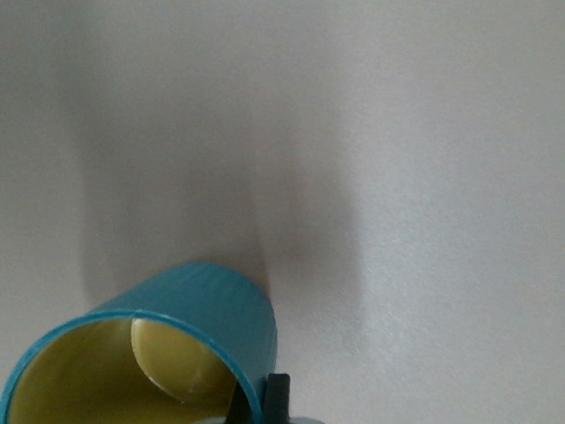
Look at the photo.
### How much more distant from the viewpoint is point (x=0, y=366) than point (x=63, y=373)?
7.2 centimeters

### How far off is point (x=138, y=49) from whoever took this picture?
22.0 centimeters

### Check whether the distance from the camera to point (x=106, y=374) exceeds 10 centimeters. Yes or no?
yes

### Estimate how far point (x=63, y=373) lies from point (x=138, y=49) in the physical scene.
14.8 centimeters

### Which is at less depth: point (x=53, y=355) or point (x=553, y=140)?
point (x=53, y=355)

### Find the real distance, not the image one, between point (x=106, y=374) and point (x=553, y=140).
22.8 centimeters

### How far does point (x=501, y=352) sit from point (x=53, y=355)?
19.9 centimeters

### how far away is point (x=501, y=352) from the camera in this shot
21.8 centimeters

